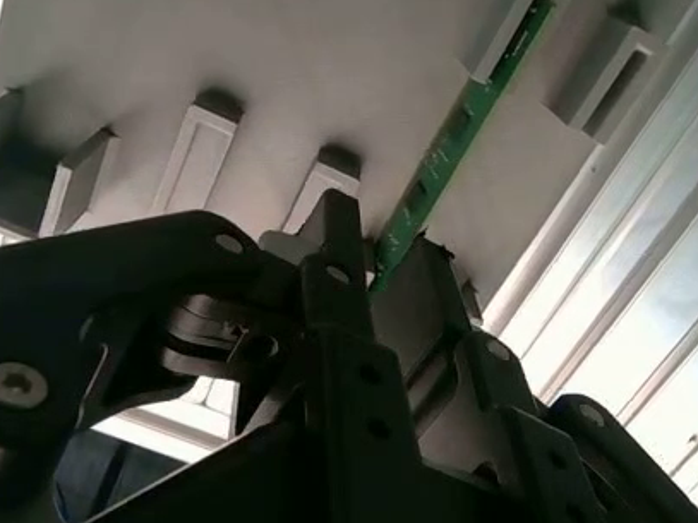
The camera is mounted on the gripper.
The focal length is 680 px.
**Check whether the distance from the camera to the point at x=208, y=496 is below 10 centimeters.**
Yes.

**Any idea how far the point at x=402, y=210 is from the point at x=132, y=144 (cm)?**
Estimated: 10.1 centimeters.

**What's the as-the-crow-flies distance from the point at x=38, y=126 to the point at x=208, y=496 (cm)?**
They're about 21.2 centimeters apart.

